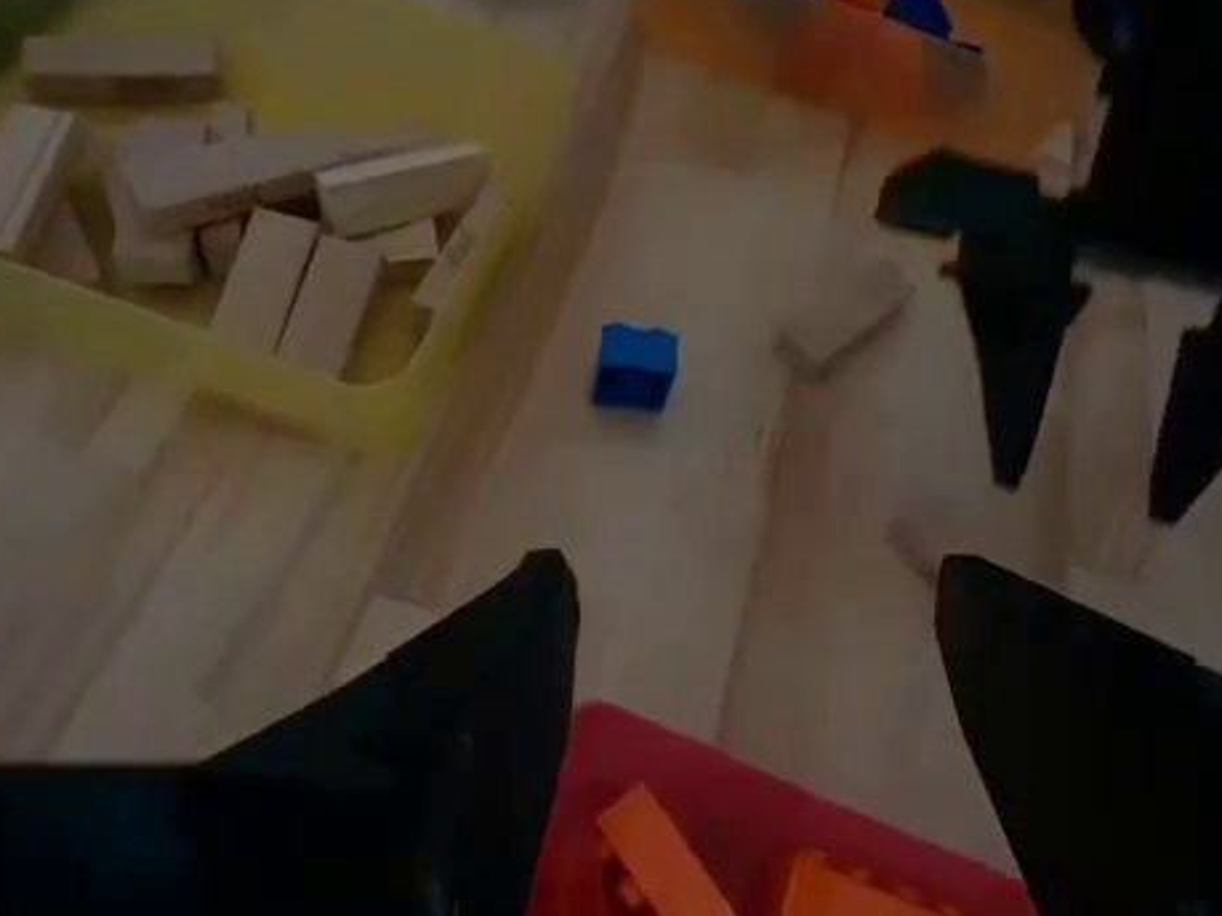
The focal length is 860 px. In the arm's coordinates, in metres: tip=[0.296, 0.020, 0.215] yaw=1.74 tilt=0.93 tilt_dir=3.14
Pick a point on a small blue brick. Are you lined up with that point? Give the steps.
Small blue brick: at (637, 350)
Going straight down, the gripper lands at: (595, 830)
Gap right in the image: about 0.006 m
Gap up in the image: about 0.178 m
Image right, in the arm's axes = (cos(yaw), sin(yaw)) = (cos(1.74), sin(1.74)) = (-0.168, 0.986)
Image up, in the arm's axes = (-sin(yaw), cos(yaw)) = (-0.986, -0.168)
Move = gap right * image right + gap up * image up = 0.006 * (-0.168, 0.986) + 0.178 * (-0.986, -0.168) = (-0.177, -0.024) m
Goal = tip + move = (0.296, 0.020) + (-0.177, -0.024) = (0.119, -0.004) m
Distance to move = sqrt((-0.177)^2 + (-0.024)^2) = 0.179 m
Lined up (within 0.02 m)? 0.179 >= 0.02, so no
